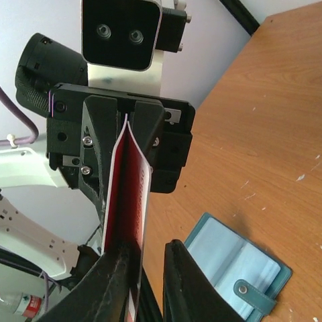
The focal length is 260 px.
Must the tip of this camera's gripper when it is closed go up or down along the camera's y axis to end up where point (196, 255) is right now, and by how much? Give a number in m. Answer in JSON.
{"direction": "down", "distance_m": 0.113}

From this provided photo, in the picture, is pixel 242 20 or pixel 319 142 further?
pixel 242 20

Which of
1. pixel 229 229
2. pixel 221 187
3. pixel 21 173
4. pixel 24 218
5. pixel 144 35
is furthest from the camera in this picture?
pixel 221 187

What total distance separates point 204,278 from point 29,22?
766 millimetres

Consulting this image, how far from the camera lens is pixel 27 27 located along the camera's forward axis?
639 millimetres

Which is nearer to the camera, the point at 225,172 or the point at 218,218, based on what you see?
the point at 218,218

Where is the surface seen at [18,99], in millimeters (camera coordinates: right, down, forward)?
(-140, -60, 248)

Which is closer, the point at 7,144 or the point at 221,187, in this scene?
the point at 7,144

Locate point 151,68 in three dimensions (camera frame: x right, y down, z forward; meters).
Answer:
(-0.006, -0.061, 0.171)

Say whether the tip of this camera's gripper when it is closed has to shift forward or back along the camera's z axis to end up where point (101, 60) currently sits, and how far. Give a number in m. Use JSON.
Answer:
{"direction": "forward", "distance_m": 0.058}

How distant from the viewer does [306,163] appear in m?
0.404

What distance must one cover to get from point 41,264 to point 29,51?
1.269ft

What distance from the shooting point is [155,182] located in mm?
196

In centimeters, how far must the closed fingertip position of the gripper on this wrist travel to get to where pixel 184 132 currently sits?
11.4

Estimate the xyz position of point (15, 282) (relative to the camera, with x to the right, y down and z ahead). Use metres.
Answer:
(-0.456, 0.381, 0.790)

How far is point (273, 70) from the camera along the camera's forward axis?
595mm

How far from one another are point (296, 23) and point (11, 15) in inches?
26.96

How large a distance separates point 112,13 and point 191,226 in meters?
0.447

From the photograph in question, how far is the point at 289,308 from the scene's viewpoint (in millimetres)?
316

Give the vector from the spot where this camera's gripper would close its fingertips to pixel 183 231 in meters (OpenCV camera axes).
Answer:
(0.050, 0.110, 0.434)

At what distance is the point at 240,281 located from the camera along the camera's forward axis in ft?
1.105

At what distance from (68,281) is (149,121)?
472mm

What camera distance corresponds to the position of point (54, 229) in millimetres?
833

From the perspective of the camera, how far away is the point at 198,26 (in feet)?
2.537

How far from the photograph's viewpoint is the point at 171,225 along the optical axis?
57.2cm

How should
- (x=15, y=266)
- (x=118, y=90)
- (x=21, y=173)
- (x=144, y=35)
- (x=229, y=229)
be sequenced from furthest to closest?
(x=15, y=266), (x=229, y=229), (x=21, y=173), (x=118, y=90), (x=144, y=35)

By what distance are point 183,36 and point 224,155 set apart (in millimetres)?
414
